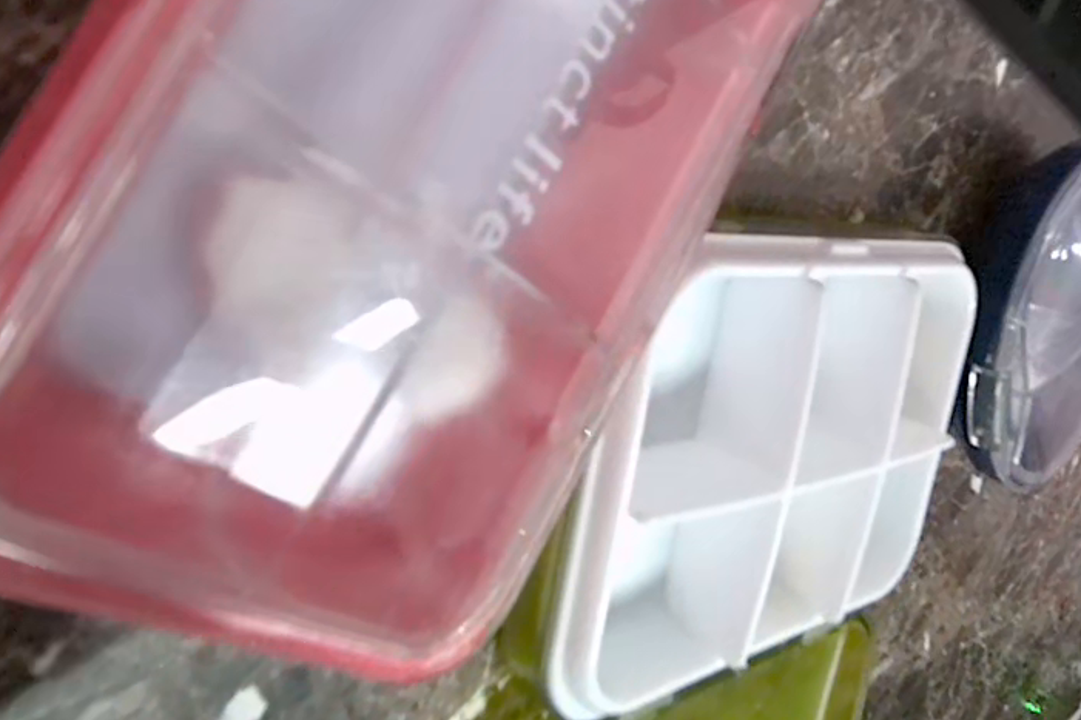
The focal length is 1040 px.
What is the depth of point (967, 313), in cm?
19.3
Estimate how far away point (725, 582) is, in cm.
15.6
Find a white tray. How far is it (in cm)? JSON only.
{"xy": [764, 458], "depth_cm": 15.3}
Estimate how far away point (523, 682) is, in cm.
15.4
